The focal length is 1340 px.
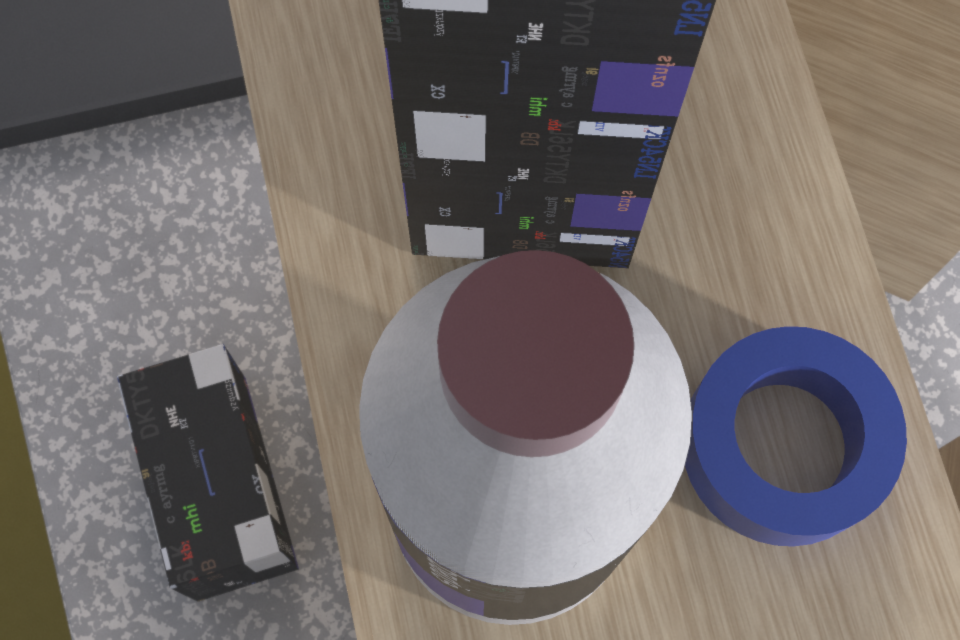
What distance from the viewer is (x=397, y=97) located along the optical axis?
272mm

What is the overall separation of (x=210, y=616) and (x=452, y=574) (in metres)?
0.54

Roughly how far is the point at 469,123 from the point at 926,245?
51.9 cm

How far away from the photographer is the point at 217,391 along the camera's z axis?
2.359 ft

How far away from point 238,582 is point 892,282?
0.42 meters

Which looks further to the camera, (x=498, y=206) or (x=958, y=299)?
(x=958, y=299)

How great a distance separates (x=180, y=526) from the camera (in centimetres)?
69.8

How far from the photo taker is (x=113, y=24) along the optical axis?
866 millimetres

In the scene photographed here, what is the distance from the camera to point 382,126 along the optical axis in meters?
0.37

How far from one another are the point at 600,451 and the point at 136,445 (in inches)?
20.92

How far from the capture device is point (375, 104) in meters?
0.38

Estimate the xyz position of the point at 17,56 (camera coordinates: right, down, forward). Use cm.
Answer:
(-29.6, -16.9, 85.9)

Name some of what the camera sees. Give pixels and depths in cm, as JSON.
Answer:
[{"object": "bottle", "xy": [522, 432], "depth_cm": 19.9}]

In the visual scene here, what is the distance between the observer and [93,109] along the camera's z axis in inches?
32.45

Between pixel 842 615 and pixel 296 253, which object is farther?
pixel 296 253

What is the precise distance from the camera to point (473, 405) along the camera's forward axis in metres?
0.20

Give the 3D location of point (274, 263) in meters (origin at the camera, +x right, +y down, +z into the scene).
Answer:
(-0.126, -0.035, 0.821)

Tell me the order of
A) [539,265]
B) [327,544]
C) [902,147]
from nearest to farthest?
[539,265], [902,147], [327,544]
